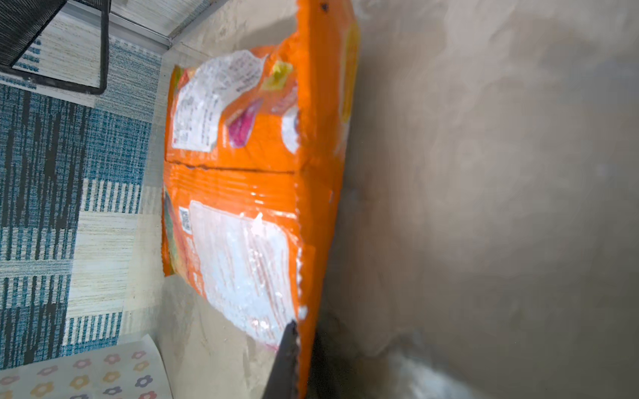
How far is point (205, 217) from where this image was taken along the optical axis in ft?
0.337

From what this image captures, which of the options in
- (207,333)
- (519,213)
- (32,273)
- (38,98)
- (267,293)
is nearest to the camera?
(519,213)

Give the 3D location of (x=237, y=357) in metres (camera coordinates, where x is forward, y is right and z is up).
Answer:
(0.145, -0.048, -0.085)

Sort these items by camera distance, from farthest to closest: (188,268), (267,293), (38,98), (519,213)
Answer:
(38,98)
(188,268)
(267,293)
(519,213)

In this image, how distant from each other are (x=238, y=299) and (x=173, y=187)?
0.224 feet

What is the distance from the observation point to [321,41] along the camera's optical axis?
0.067 meters

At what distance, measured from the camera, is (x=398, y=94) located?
83mm

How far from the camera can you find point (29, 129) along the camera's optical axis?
43.7 centimetres

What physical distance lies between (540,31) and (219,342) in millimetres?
197

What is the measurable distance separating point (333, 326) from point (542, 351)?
2.25 inches

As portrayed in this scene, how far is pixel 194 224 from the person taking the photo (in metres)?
0.110

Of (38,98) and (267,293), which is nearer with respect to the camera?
(267,293)

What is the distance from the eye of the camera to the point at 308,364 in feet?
0.229

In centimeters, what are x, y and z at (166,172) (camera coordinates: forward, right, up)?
(13.5, -8.5, 1.4)

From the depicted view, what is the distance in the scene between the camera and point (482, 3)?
6.8 centimetres

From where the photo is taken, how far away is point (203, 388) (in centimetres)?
17.6

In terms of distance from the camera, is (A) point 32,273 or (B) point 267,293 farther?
(A) point 32,273

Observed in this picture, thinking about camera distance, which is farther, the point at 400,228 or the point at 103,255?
the point at 103,255

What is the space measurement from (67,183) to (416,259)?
27.52 inches

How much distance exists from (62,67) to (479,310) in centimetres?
70.3

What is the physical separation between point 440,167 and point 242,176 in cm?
6.0

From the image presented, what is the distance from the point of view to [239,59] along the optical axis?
0.103 m

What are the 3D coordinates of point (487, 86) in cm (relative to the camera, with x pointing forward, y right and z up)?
(6.6, 4.1, 2.6)
